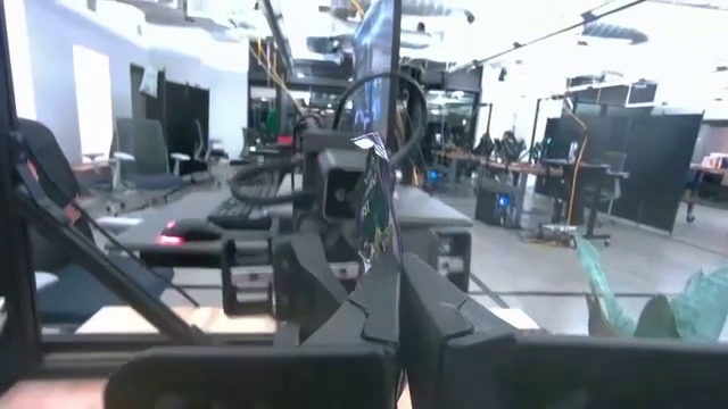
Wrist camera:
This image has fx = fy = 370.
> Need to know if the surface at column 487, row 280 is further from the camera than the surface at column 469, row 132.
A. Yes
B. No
B.
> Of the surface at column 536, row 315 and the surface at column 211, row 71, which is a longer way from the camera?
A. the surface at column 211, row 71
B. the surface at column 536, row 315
A.
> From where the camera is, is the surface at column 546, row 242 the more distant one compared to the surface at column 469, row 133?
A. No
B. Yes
A.
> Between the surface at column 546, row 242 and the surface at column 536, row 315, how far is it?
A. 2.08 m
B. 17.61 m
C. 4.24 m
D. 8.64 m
A.
